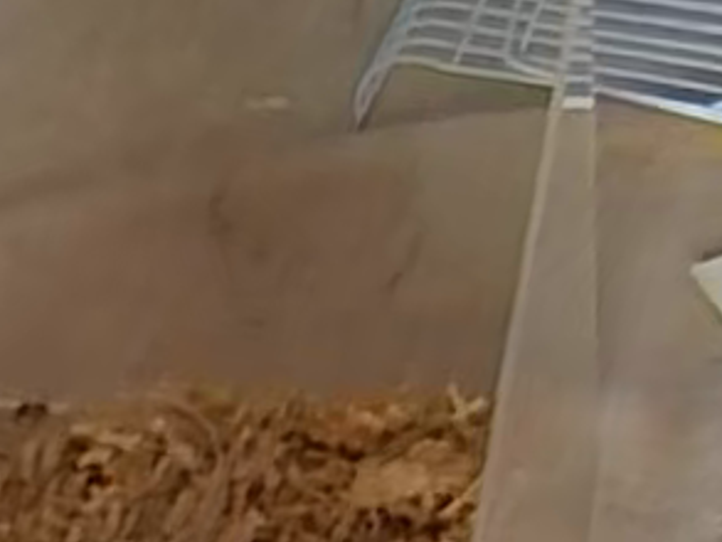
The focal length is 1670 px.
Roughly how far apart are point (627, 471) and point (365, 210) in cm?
12.1

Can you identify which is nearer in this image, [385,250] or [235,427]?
[235,427]

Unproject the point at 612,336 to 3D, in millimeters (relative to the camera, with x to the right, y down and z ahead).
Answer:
(66, 17, 439)

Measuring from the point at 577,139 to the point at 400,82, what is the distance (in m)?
0.058

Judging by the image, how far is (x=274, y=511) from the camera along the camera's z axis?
1.343ft

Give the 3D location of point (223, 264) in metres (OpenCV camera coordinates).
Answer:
(-0.040, -0.002, 0.488)

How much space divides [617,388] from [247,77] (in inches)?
6.92

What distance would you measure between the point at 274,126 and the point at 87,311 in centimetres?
8.8

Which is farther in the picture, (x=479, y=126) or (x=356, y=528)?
(x=479, y=126)

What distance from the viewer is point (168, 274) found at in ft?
1.594

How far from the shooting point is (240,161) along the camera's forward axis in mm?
512

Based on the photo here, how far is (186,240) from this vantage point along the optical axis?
0.492m

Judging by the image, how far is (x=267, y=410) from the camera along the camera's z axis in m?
0.422

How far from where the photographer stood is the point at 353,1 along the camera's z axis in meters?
0.559

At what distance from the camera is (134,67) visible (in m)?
0.546

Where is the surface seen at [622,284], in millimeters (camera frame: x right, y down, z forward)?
(71, 4, 453)

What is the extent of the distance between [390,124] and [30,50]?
13.1 centimetres

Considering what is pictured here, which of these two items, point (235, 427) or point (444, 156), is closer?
point (235, 427)

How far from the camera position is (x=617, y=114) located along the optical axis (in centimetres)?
49.3

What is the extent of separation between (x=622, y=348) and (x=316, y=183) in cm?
11.4

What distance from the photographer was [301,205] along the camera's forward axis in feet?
1.624
